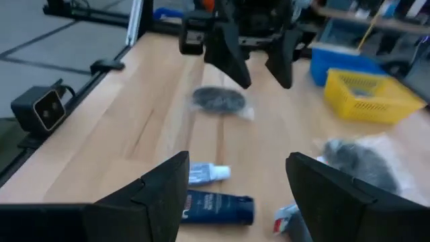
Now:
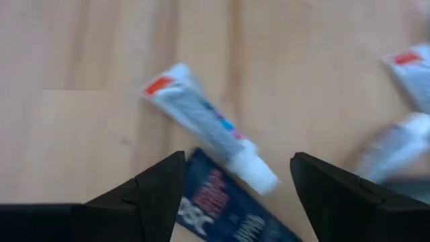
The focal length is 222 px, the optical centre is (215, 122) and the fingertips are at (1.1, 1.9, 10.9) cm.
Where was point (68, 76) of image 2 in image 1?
[128, 154]
